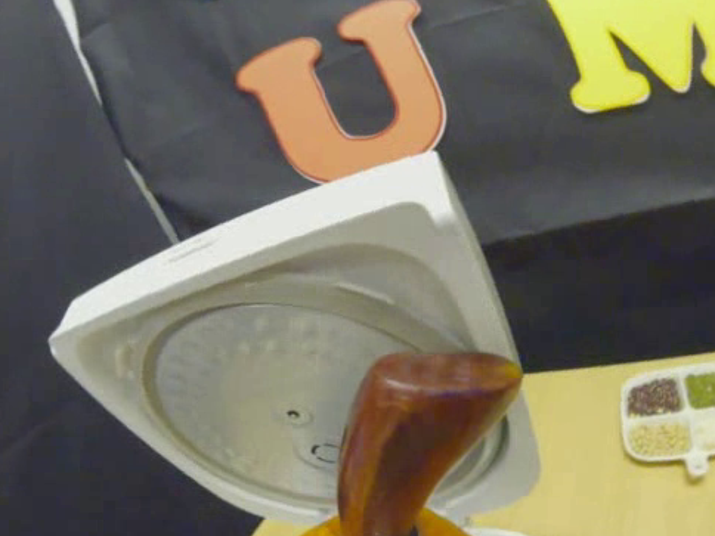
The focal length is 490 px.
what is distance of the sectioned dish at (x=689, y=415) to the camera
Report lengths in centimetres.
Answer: The sectioned dish at (x=689, y=415) sits about 41.4 cm away.
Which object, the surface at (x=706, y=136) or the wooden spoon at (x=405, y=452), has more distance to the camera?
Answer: The farther one is the surface at (x=706, y=136).
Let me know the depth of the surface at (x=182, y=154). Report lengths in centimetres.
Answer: Close to 72.4 cm.
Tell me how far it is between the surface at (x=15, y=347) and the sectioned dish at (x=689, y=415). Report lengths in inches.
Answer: It's about 46.3 in.
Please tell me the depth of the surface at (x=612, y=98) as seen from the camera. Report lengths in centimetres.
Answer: The depth is 54.6 cm.
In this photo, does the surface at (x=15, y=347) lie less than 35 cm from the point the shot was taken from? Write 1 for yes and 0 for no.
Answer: 0
